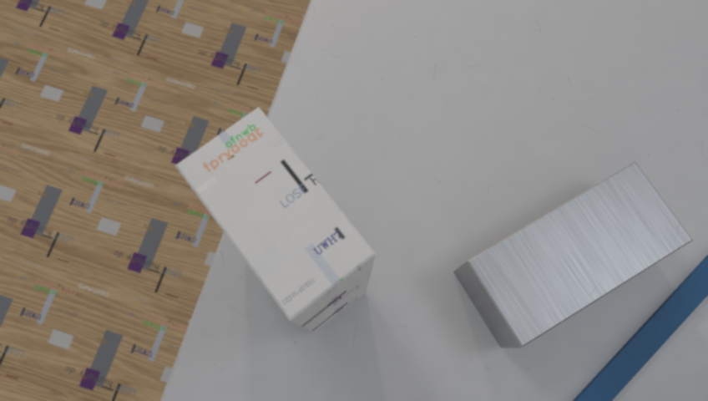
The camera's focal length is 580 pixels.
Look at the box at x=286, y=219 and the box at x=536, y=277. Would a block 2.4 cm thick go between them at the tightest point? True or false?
true

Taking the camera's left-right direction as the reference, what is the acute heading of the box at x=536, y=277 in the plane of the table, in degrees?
30 degrees

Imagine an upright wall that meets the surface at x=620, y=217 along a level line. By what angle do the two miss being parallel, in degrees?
90 degrees

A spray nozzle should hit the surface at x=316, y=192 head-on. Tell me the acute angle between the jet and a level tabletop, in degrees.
90 degrees

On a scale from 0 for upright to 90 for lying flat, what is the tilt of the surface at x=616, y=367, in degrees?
90 degrees

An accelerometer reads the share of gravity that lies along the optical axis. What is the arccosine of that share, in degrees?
14 degrees

